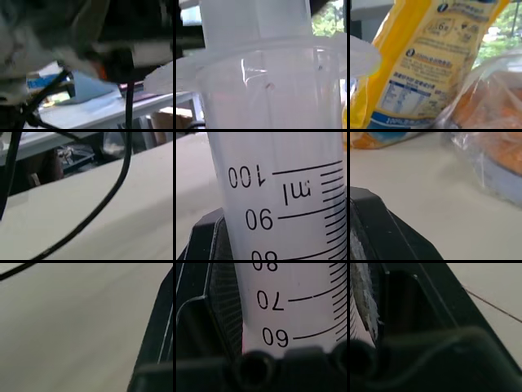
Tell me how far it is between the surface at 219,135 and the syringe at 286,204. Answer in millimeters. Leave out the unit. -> 23
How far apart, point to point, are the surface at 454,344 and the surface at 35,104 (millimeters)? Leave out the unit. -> 283
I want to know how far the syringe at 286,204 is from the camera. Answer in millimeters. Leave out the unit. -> 72
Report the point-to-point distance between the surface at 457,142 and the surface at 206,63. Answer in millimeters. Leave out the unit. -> 311
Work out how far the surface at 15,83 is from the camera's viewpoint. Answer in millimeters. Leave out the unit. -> 212
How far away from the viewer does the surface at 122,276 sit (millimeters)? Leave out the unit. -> 266
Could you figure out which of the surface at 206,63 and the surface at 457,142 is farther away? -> surface at 457,142
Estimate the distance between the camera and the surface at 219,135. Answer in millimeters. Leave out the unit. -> 75
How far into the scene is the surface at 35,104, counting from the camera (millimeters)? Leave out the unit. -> 234
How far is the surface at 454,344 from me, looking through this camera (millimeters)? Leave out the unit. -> 58
